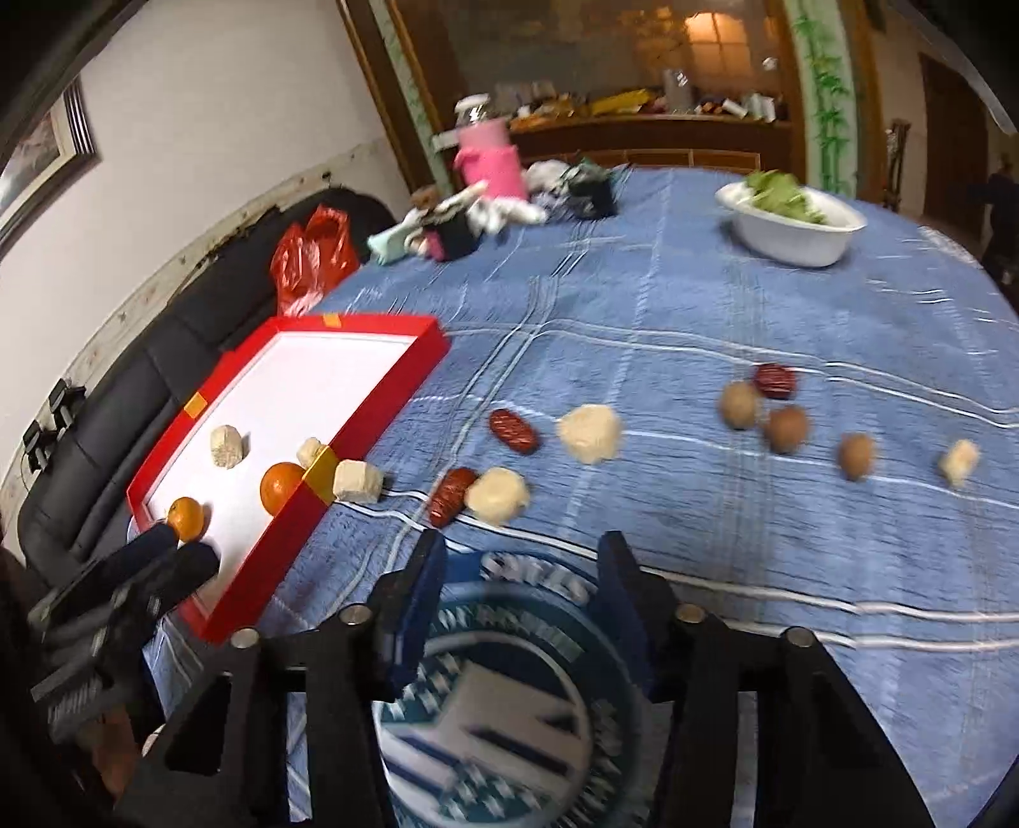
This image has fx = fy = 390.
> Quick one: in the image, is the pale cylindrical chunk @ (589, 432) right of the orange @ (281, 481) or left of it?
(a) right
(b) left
a
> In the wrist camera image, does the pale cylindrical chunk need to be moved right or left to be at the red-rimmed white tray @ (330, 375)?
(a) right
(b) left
b
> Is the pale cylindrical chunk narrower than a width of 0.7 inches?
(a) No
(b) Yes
a
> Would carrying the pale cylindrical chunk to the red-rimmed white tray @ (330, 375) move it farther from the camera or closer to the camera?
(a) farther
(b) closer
a
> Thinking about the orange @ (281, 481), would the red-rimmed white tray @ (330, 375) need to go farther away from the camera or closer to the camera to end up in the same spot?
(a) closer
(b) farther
a
